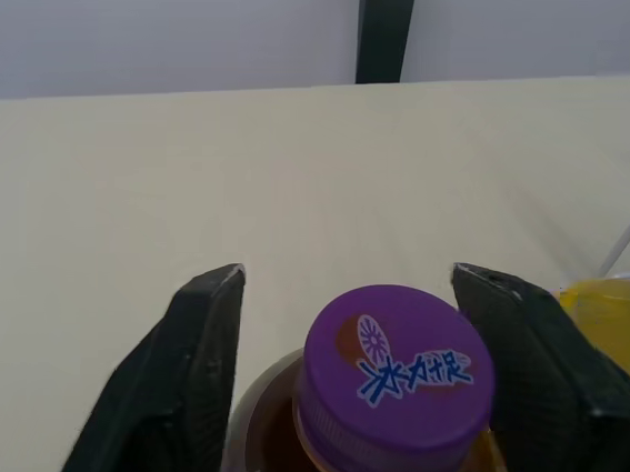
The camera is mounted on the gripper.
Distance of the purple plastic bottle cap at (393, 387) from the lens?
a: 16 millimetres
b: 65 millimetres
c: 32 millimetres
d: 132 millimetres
b: 65 millimetres
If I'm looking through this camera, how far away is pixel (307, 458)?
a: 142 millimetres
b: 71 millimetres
b: 71 millimetres
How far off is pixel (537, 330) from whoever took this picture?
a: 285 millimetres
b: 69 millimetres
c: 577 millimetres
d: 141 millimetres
b: 69 millimetres
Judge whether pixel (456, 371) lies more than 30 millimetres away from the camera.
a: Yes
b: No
a: Yes
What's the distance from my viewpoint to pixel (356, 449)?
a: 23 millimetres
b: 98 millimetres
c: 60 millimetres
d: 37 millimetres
c: 60 millimetres
